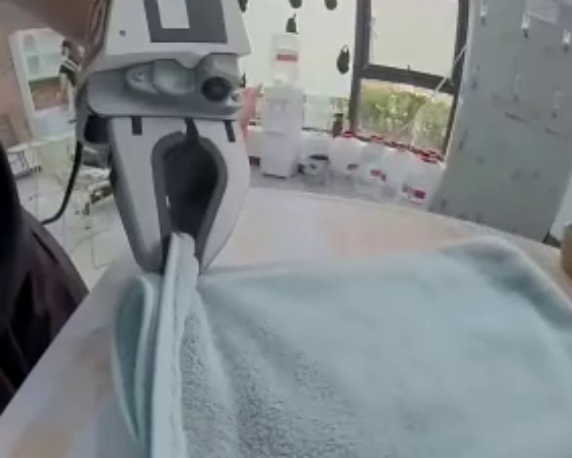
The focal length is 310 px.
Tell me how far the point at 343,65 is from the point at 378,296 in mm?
3513

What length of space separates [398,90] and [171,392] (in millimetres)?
3539

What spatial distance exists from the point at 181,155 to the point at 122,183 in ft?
0.176

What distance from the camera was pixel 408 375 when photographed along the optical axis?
16.6cm

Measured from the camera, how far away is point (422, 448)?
0.133m

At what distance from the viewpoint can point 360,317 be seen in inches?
7.76

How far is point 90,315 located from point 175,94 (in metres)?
0.153

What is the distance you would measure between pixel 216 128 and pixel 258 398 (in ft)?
0.550

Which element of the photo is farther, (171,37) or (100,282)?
(100,282)

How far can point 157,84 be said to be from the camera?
17.0 centimetres

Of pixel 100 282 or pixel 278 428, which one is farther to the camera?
pixel 100 282

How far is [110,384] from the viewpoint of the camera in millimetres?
125

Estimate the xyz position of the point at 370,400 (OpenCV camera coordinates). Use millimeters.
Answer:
(48, 82, 146)

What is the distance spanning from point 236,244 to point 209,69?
148 millimetres

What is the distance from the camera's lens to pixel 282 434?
118mm

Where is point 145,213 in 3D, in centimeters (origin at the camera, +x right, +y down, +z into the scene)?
(-7.8, -1.2, 16.4)

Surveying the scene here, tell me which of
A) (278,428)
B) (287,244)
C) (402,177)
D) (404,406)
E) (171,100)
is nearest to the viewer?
(278,428)

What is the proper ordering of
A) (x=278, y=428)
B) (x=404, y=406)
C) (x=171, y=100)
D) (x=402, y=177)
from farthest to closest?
(x=402, y=177) → (x=171, y=100) → (x=404, y=406) → (x=278, y=428)

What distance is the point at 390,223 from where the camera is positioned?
37.8 centimetres

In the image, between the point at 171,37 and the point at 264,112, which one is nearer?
the point at 171,37

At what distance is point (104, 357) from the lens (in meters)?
0.139

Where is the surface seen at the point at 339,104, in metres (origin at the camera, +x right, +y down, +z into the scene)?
(0.589, -1.282, 3.394)

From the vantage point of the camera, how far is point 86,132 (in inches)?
6.85
